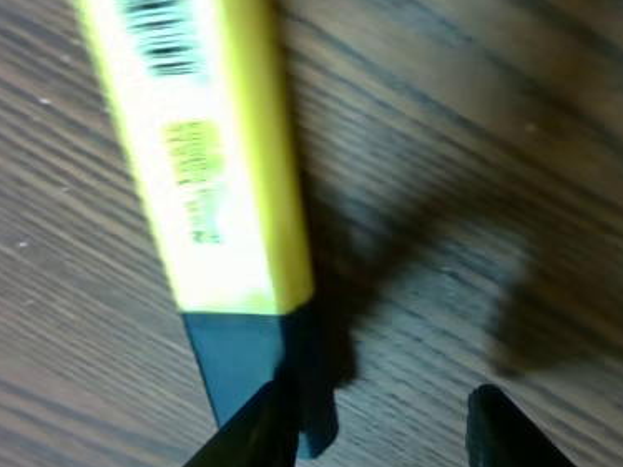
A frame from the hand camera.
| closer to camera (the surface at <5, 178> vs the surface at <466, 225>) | the surface at <466, 225> |
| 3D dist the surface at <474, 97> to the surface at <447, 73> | 0.005 metres |
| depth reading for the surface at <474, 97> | 0.078 metres |
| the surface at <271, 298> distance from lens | 0.096 metres |
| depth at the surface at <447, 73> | 0.078 metres |
